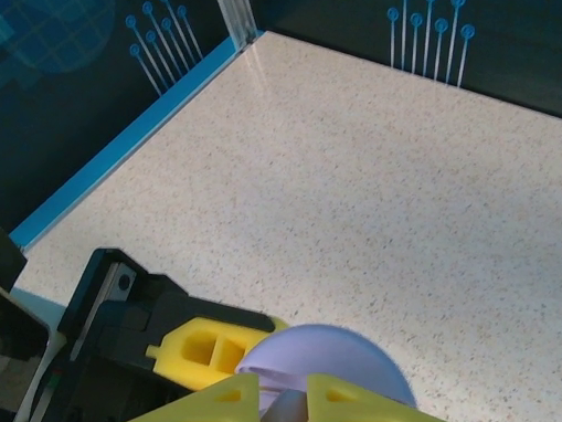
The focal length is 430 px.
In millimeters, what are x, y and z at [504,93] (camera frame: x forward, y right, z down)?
(597, 304, -160)

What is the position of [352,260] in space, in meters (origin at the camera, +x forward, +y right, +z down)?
(0.512, 0.085, 0.059)

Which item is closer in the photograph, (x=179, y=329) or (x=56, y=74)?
(x=179, y=329)

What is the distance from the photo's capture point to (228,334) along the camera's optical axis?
13.3 cm

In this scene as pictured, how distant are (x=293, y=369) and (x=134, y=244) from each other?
0.54 m

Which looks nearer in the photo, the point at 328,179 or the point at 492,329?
the point at 492,329

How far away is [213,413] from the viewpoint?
0.07m

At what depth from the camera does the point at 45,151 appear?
0.68m

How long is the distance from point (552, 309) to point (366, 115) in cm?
35.4

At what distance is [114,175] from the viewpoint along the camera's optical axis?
690 millimetres

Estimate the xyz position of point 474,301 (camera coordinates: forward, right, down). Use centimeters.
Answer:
(45.3, 20.5, 9.5)

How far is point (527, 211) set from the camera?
1.637ft

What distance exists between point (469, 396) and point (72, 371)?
0.39m

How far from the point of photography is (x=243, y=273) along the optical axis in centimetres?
53.4

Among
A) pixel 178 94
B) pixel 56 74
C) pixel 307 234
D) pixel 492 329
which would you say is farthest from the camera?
pixel 178 94

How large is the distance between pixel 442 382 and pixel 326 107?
424 millimetres

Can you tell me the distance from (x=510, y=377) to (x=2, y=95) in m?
0.71

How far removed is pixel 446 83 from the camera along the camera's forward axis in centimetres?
64.7

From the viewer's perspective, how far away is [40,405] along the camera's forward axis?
126 mm

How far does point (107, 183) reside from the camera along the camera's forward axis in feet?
2.24

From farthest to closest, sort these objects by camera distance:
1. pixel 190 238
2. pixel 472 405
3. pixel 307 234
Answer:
pixel 190 238, pixel 307 234, pixel 472 405

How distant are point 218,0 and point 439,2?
412 millimetres

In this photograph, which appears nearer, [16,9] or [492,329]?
[492,329]
